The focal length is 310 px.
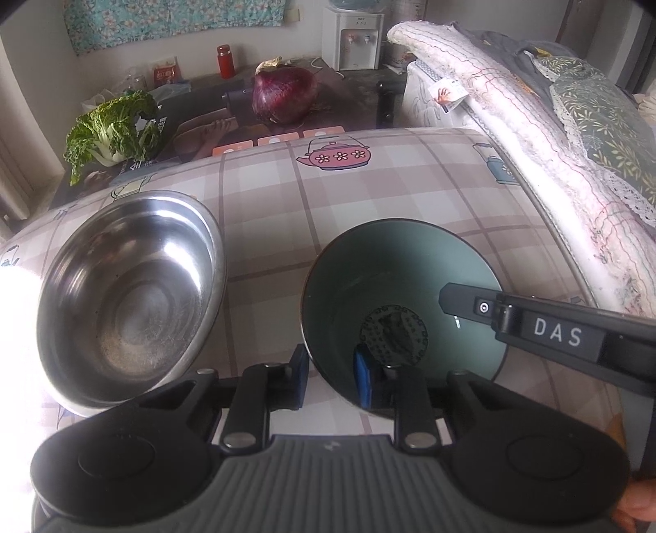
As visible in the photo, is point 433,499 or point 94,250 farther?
point 94,250

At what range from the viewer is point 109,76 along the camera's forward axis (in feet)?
3.650

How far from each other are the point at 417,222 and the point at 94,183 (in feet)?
1.523

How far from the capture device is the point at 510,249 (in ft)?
0.781

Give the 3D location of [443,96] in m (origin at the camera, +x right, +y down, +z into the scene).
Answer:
(0.168, -0.271, 0.375)

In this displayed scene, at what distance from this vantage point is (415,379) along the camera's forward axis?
91 mm

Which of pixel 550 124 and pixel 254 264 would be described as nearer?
pixel 254 264

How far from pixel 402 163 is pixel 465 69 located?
21.5cm

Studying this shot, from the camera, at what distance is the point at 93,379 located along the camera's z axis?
0.509ft

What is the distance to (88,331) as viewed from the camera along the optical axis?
0.181 metres

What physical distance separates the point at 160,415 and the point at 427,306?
0.163 m

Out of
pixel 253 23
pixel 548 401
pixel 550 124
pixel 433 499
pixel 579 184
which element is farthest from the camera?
pixel 253 23

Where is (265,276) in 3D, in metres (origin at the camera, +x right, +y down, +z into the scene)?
(-0.048, -0.002, 0.219)

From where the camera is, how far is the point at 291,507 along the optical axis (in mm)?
42

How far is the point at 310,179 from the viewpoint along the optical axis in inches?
10.63

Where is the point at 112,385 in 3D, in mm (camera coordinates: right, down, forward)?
(-149, 73, 161)

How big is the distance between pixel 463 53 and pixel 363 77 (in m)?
1.239

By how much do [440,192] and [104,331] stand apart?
31.5 cm

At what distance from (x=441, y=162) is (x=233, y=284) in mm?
238

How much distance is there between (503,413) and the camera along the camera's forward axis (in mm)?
63

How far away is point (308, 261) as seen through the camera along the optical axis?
0.226 m

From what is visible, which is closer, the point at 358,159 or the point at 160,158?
the point at 358,159

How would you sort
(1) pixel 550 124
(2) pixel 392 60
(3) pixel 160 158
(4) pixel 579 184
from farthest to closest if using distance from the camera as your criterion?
(2) pixel 392 60
(3) pixel 160 158
(1) pixel 550 124
(4) pixel 579 184
